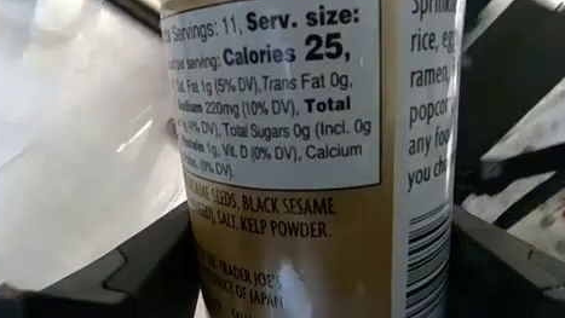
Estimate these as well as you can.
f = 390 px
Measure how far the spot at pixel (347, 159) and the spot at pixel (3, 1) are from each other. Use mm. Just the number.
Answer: 710
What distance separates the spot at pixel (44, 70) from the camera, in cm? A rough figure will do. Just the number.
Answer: 52
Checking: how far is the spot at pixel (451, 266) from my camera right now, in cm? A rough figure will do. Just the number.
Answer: 8
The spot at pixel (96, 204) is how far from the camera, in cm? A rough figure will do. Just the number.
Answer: 41
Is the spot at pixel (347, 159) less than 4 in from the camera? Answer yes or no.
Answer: yes
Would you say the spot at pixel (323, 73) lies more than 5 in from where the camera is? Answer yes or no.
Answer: no
